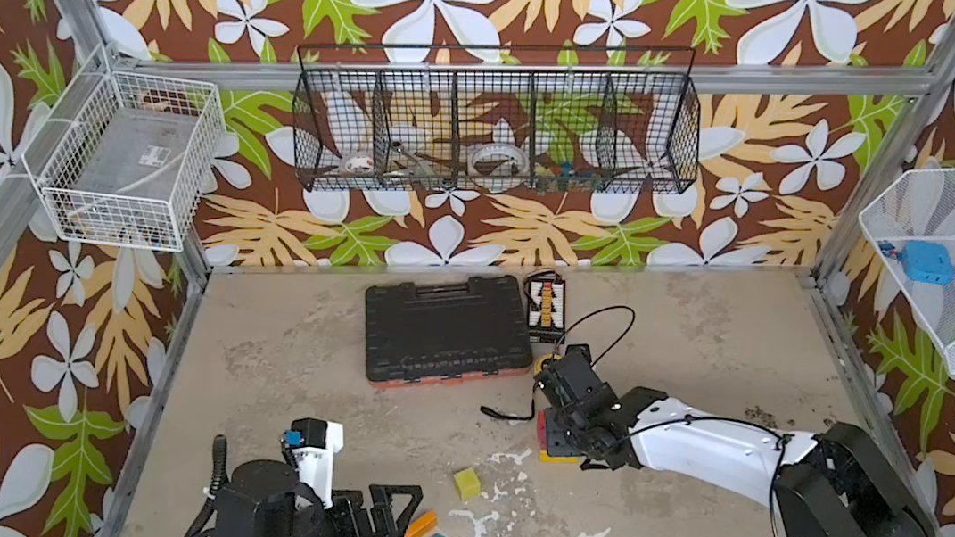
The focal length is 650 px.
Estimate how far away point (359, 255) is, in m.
1.247
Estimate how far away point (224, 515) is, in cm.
54.4
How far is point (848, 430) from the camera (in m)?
0.527
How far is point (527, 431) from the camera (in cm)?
101.0
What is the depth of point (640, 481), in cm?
96.3
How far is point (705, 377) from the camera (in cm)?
109.6
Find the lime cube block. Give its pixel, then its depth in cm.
(468, 481), 93.2 cm
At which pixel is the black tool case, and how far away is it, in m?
(473, 329), 1.101 m
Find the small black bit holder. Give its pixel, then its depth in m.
(545, 292), 1.176 m
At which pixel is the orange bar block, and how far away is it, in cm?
(422, 526), 89.1 cm
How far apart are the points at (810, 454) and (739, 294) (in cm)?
73.4
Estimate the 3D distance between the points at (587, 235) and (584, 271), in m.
0.069
